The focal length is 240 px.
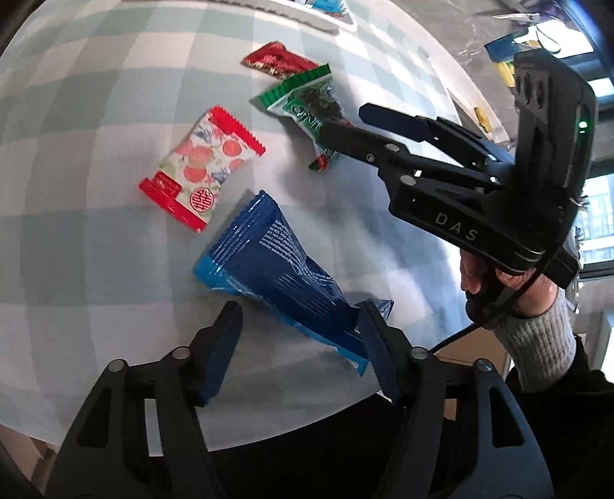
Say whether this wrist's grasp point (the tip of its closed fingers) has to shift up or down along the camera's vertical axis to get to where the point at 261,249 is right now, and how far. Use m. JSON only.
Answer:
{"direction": "up", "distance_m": 0.034}

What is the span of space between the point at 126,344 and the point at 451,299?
326 mm

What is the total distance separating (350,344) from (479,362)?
3.51 inches

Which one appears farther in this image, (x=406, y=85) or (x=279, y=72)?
(x=406, y=85)

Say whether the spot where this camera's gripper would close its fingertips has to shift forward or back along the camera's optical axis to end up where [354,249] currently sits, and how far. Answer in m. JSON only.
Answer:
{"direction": "forward", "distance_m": 0.048}

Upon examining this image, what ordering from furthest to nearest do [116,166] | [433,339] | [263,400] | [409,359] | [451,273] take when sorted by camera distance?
1. [451,273]
2. [433,339]
3. [263,400]
4. [116,166]
5. [409,359]

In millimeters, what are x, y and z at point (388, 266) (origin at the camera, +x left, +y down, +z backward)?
(-77, 16, -196)

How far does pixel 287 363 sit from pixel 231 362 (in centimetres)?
3.7

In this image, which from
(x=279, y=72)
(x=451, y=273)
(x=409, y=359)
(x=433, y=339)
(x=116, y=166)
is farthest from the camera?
(x=451, y=273)

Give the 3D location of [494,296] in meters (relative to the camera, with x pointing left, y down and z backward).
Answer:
(-0.146, 0.036, -0.132)

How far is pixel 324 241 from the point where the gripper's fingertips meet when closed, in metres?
0.06

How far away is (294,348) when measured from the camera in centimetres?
14.6

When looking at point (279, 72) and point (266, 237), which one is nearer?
point (266, 237)

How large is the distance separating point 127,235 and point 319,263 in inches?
4.78

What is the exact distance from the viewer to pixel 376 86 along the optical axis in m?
0.23

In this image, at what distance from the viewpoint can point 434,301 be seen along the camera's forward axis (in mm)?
232

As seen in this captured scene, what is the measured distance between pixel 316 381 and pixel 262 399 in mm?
42

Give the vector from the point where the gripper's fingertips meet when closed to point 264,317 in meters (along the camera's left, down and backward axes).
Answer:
(0.021, 0.007, -0.009)

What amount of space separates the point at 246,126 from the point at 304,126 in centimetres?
4.3

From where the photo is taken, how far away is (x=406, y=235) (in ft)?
0.70

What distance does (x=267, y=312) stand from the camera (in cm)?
14.1

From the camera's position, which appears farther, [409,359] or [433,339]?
[433,339]

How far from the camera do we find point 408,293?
0.682 ft

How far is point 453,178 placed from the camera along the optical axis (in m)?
0.10

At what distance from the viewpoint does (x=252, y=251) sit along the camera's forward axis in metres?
0.13

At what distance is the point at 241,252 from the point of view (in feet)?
0.41

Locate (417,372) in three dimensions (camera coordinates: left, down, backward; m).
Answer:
(-0.038, 0.040, -0.063)
